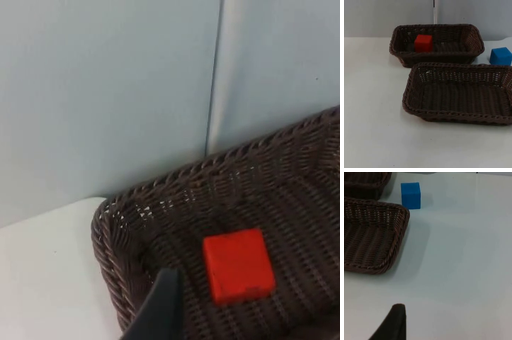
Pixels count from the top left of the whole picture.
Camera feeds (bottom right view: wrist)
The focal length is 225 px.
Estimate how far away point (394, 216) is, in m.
0.519
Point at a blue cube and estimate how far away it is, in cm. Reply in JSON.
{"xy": [411, 195], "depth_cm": 57.1}
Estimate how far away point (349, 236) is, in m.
0.519
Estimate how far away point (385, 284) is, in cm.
45.1
